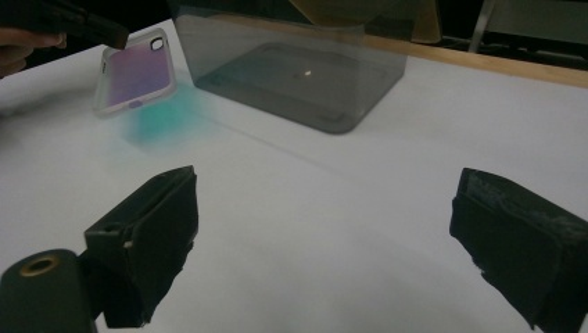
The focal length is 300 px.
**Question:** Would the surface at (124,64) be farther from the viewpoint than the surface at (128,237)? Reply YES or NO.
**Answer:** YES

**Question:** Could you estimate how far the surface at (498,264) is from the camera (centimetres)? No need to be exact.
**Answer:** 7 cm

**Question:** Which one is more in the foreground, the surface at (143,61) or the surface at (311,167)?
**Answer:** the surface at (311,167)

